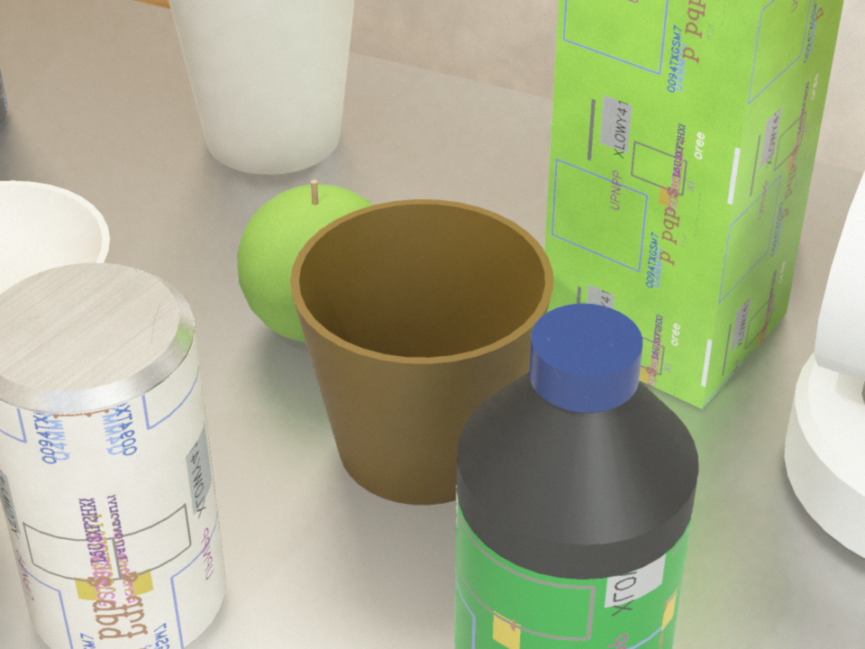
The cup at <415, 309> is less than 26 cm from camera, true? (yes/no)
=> No
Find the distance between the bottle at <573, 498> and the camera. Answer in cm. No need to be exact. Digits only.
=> 44
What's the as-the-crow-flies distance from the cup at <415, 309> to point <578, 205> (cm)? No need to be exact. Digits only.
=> 7
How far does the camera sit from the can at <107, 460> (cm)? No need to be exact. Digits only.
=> 47
